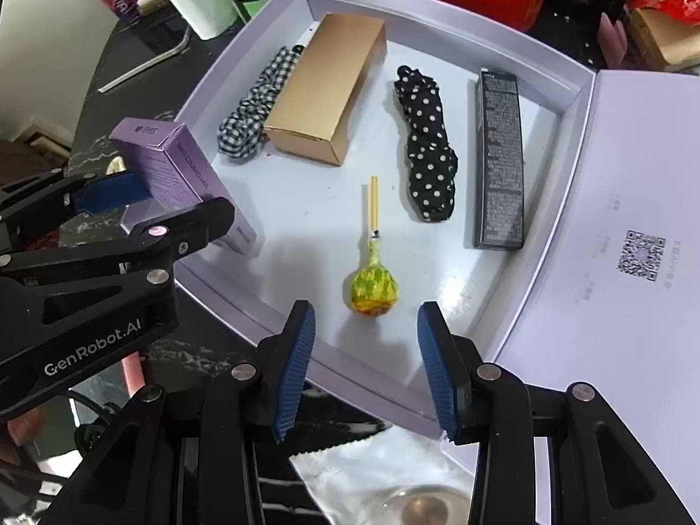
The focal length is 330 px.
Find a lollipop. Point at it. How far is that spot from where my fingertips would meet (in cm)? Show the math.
Where the fingertips would meet: at (369, 312), depth ~ 12.9 cm
Lollipop: at (374, 286), depth ~ 16.9 cm
Forward = object depth - fingertip depth = 16.9 - 12.9 = 4.0 cm
Right of the fingertips ~ 0.3 cm
Down from the fingertips ~ -0.4 cm
Straight-line distance = sqrt(forward**2 + right**2 + down**2) = sqrt(4.0**2 + 0.3**2 + (-0.4)**2) = 4.0 cm
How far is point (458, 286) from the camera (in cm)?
18.5
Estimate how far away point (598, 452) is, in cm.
4.3
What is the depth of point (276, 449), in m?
0.180
